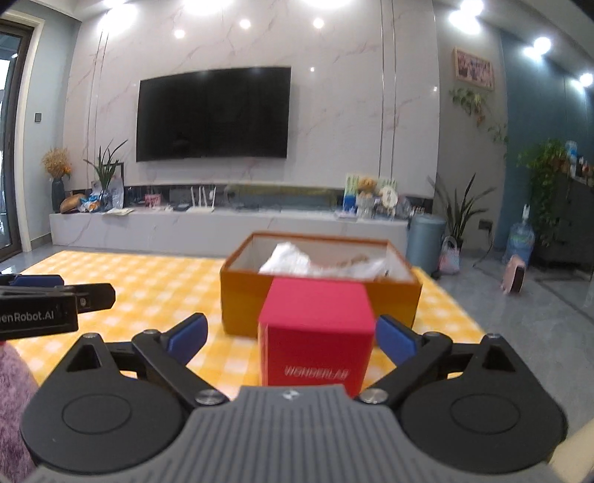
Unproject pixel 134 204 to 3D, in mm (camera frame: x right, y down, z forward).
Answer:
(-1339, -381, 2051)

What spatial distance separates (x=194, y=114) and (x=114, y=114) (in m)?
0.838

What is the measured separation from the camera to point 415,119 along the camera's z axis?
1795 millimetres

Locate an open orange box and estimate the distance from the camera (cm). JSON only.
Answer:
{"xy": [245, 294], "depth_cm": 38.5}

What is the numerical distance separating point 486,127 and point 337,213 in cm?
152.1

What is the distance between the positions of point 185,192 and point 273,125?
2.732ft

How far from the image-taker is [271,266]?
0.422 m

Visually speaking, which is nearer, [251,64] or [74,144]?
[251,64]

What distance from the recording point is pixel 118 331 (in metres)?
0.373

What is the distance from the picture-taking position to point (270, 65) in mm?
1701

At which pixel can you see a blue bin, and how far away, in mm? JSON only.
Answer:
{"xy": [425, 238], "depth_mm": 1614}

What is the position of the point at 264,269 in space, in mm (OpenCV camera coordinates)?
(-44, 29, 416)

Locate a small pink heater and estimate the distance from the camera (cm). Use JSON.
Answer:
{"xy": [514, 279], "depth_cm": 136.9}

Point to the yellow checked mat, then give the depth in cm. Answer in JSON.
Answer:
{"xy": [149, 282], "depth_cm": 55.1}

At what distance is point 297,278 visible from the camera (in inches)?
13.74

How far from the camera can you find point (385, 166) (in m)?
1.925

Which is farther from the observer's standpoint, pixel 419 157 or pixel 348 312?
pixel 419 157

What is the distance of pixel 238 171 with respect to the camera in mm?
1962

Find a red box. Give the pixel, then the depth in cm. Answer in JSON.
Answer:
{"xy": [316, 334], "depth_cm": 25.6}

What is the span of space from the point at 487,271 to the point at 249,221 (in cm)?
186.2

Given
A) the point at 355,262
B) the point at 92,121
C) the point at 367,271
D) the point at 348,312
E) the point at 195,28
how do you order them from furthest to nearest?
1. the point at 92,121
2. the point at 195,28
3. the point at 355,262
4. the point at 367,271
5. the point at 348,312

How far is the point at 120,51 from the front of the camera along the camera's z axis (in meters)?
1.621
